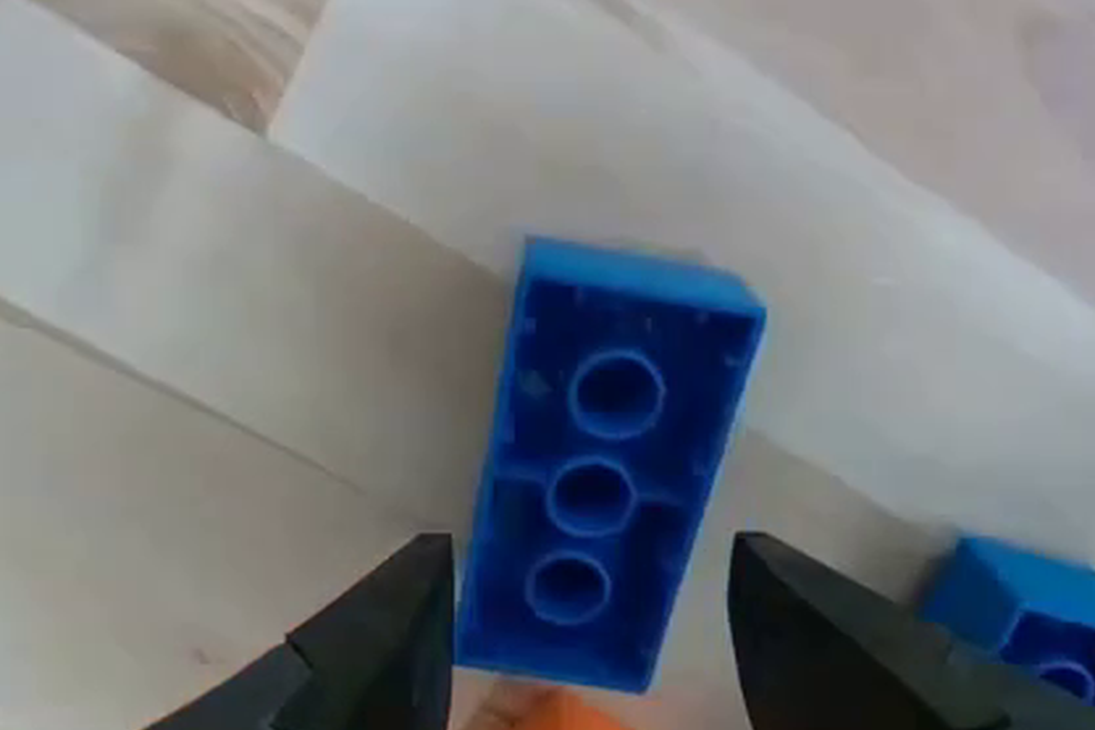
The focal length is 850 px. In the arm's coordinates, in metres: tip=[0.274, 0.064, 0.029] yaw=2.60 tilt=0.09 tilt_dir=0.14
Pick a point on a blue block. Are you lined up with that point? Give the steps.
Blue block: at (636, 326)
Where the gripper would land: (583, 524)
Offset right in the image: about 0.005 m
Offset up in the image: about 0.028 m
Image right, in the arm's axes = (cos(yaw), sin(yaw)) = (cos(2.60), sin(2.60)) = (-0.857, 0.516)
Image up, in the arm's axes = (-sin(yaw), cos(yaw)) = (-0.516, -0.857)
Move = offset right * image right + offset up * image up = 0.005 * (-0.857, 0.516) + 0.028 * (-0.516, -0.857) = (-0.019, -0.021) m
New position = tip + move = (0.274, 0.064) + (-0.019, -0.021) = (0.255, 0.043) m
Distance to move = sqrt((-0.019)^2 + (-0.021)^2) = 0.028 m
Lined up (within 0.02 m)? 0.028 >= 0.02, so no
